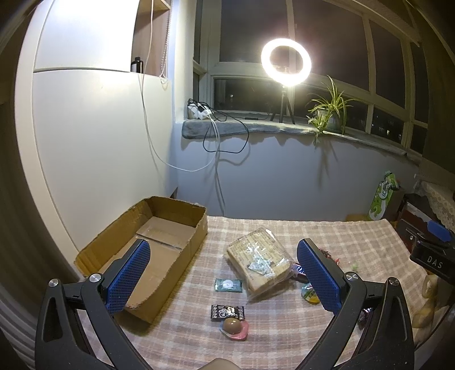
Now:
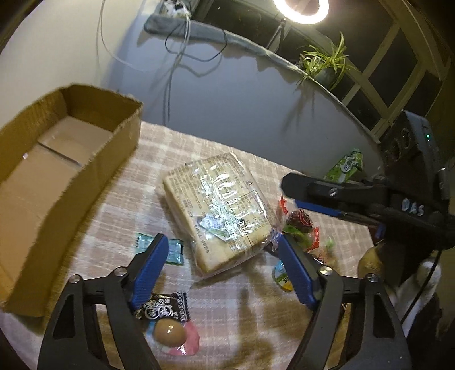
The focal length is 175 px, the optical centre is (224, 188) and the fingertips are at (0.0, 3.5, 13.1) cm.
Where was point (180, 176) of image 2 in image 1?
[236, 246]
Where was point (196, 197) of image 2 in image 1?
[245, 254]
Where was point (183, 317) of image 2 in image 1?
[241, 317]
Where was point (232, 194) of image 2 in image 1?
[264, 249]
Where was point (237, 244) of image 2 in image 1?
[269, 274]
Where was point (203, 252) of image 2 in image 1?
[250, 281]
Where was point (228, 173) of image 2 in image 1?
[261, 239]
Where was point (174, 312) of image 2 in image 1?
[235, 314]
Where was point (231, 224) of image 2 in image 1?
[265, 265]
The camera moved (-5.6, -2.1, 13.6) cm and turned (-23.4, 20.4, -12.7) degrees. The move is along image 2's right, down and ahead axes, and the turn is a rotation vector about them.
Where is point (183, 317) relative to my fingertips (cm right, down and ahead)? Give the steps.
Same point in image 1: (241, 317)
Lens distortion: too large to triangulate
Depth ≈ 11.4 cm
Right of the camera ≈ -3.4 cm
Down from the camera ≈ 10.8 cm
Offset = (right, down, depth) - fingertips = (-3.4, 10.8, 11.4) - (0.0, 3.5, 13.1) = (-3.4, 7.3, -1.7) cm
Between the fingers? no
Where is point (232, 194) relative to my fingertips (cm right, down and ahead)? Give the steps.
Same point in image 1: (264, 249)
Lens distortion: too large to triangulate
Depth ≈ 16.6 cm
Right of the camera = (x - centre x) * depth / focal length = (232 - 224) * 16.6 / 175 = 0.8 cm
Down from the camera = (y - centre y) * depth / focal length = (194 - 188) * 16.6 / 175 = 0.6 cm
Offset = (right, down, depth) - fingertips = (0.8, 0.6, 16.6) - (0.0, 3.5, 13.1) = (0.8, -2.9, 3.5) cm
Between the fingers? no
